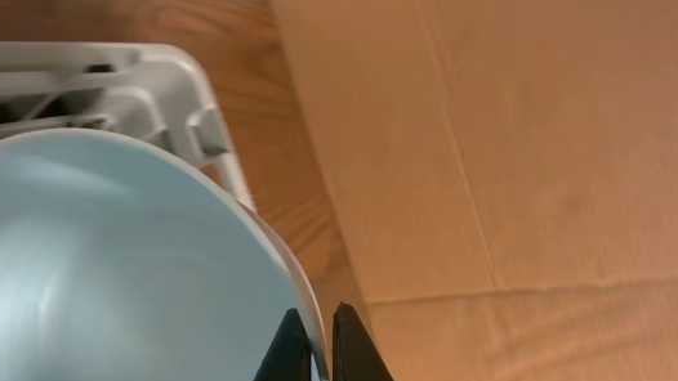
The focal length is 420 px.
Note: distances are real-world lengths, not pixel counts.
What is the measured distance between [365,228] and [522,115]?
21.1 centimetres

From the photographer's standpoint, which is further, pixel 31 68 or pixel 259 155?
pixel 259 155

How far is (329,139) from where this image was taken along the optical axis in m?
0.500

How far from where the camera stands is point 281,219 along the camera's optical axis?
1.422ft

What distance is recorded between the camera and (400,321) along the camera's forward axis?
19.72 inches

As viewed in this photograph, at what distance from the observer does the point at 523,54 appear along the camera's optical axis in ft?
1.243

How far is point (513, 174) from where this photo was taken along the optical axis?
40.6cm

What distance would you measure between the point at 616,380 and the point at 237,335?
0.414 m

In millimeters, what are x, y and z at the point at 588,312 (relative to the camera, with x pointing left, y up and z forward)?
(-233, -114, 397)

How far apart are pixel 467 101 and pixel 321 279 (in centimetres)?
24.2

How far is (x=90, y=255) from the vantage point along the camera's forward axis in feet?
0.435

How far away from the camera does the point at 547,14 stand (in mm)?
363

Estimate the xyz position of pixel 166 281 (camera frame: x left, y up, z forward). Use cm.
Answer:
(5.6, -3.0, 13.4)

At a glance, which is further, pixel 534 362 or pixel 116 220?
pixel 534 362

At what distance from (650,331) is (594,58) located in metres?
0.243

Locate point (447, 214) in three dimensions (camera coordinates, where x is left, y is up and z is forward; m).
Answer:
(-0.115, -0.025, 0.448)

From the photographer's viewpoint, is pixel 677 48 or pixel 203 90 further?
pixel 677 48

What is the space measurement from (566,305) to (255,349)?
0.376 meters

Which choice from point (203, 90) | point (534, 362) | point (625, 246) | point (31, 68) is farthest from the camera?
point (534, 362)

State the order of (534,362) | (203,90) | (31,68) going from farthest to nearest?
(534,362)
(203,90)
(31,68)

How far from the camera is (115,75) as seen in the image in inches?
8.39

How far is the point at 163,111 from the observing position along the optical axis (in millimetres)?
265

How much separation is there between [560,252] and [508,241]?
4.6 centimetres
